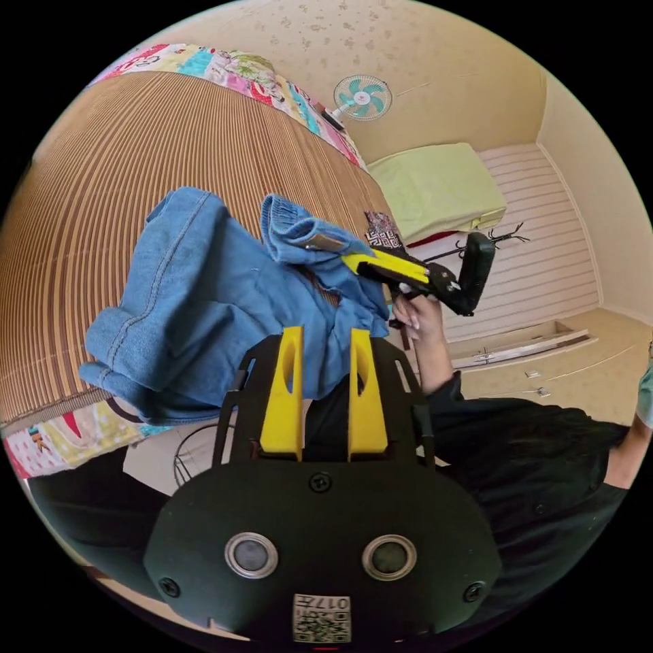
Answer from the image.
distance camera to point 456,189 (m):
1.28
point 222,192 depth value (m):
0.28
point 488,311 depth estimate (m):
1.81
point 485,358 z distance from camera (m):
1.52
